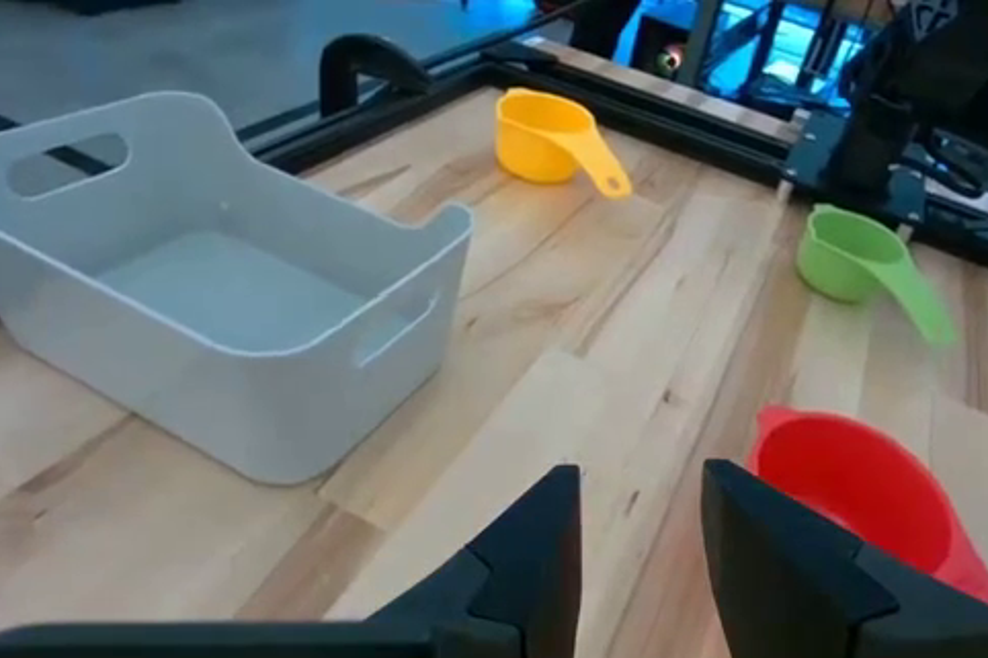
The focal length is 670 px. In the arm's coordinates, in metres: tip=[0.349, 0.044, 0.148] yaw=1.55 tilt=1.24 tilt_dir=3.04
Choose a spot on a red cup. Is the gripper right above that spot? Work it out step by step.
Red cup: pixel (859, 492)
Where the gripper would land: below the picture
Gap right in the picture ~ 0.147 m
Gap up in the picture ~ 0.127 m
Picture right, in the arm's axes = (cos(yaw), sin(yaw)) = (cos(1.55), sin(1.55)) = (0.021, 1.000)
Picture up, in the arm's axes = (-sin(yaw), cos(yaw)) = (-1.000, 0.021)
Move = gap right * picture right + gap up * picture up = 0.147 * (0.021, 1.000) + 0.127 * (-1.000, 0.021) = (-0.124, 0.150) m
New position = tip + move = (0.349, 0.044) + (-0.124, 0.150) = (0.225, 0.194) m
Length of the move = sqrt((-0.124)**2 + 0.150**2) = 0.195 m
Lined up (within 0.02 m)? 0.195 >= 0.02, so no
